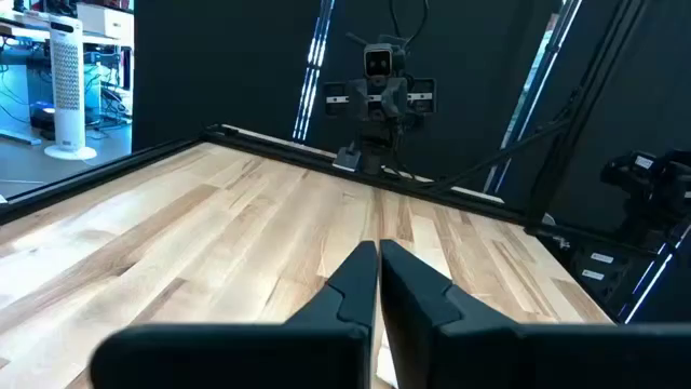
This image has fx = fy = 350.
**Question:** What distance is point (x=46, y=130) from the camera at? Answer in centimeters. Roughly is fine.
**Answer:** roughly 284cm

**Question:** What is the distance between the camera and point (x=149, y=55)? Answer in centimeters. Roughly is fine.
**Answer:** roughly 129cm

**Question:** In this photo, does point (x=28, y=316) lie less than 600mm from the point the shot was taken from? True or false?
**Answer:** true

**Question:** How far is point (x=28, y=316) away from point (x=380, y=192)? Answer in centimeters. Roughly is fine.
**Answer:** roughly 58cm

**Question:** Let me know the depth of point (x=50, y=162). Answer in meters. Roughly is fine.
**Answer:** roughly 2.41m

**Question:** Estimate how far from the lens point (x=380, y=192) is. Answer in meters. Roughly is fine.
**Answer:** roughly 0.74m

